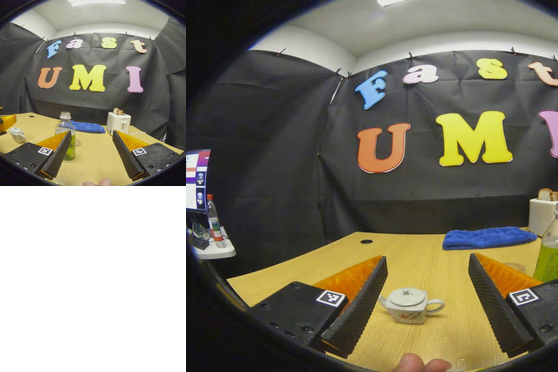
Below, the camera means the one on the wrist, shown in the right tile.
<question>Looking at this photo, what's the depth of the wooden table @ column 427, row 248?
A) 27.3 centimeters
B) 92.3 centimeters
C) 169.7 centimeters
D) 50.2 centimeters</question>
<answer>D</answer>
<question>Compute the depth of the folded blue towel @ column 487, row 238 in camera coordinates.
A) 223.1 centimeters
B) 73.3 centimeters
C) 42.0 centimeters
D) 127.9 centimeters</question>
<answer>C</answer>
<question>Which of pixel column 298, row 223 or the small white teapot @ column 410, row 304 is the shorter distance from the camera?
A) pixel column 298, row 223
B) the small white teapot @ column 410, row 304</question>
<answer>B</answer>
<question>camera to pixel column 509, row 161 distance pls
A) 50.1 centimeters
B) 109.2 centimeters</question>
<answer>A</answer>
<question>Depth-wise, pixel column 414, row 172 or pixel column 363, row 111: which comes first?
A) pixel column 414, row 172
B) pixel column 363, row 111</question>
<answer>A</answer>
<question>Straight-line distance, the folded blue towel @ column 487, row 238 to the wooden table @ column 427, row 248?
A) 8.6 centimeters
B) 21.2 centimeters
C) 13.5 centimeters</question>
<answer>B</answer>
<question>Work out how far pixel column 454, row 229 is from the camera's viewpoint.
A) 79.7 centimeters
B) 55.0 centimeters</question>
<answer>B</answer>
